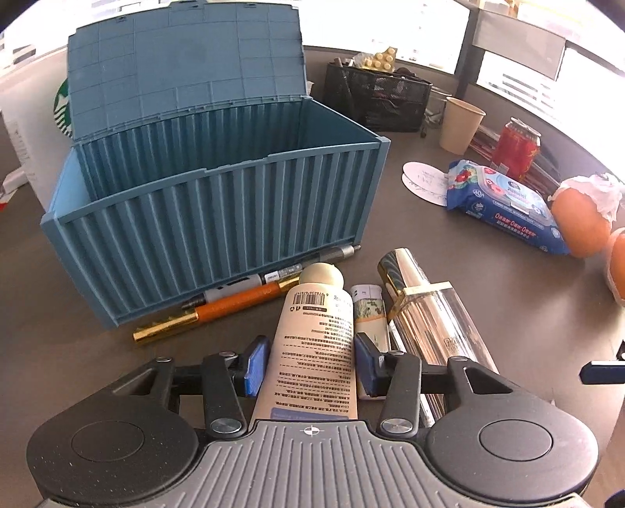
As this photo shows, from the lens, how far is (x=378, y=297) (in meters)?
0.200

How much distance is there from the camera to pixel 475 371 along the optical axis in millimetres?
81

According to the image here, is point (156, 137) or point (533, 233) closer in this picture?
point (156, 137)

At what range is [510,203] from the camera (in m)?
0.286

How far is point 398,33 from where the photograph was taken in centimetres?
43.4

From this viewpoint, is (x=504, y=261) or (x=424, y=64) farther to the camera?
(x=424, y=64)

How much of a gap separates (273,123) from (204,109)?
0.066 meters

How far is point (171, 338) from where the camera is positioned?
168 mm

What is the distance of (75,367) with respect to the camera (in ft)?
0.453

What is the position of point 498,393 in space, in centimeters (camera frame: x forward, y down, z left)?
(6.9, 3.7, -5.5)

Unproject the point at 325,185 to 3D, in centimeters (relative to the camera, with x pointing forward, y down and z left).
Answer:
(18.6, -5.5, -0.7)

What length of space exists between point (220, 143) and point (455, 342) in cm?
23.6

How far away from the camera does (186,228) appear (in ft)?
0.495

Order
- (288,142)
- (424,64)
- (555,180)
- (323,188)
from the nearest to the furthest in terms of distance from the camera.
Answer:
(323,188) → (288,142) → (555,180) → (424,64)

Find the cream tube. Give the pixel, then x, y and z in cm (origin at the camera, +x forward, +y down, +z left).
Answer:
(313, 344), at (13.3, 3.4, 0.0)

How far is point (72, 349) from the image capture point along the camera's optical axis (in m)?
0.145

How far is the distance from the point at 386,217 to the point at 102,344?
0.892 feet

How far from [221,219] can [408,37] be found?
0.599 metres
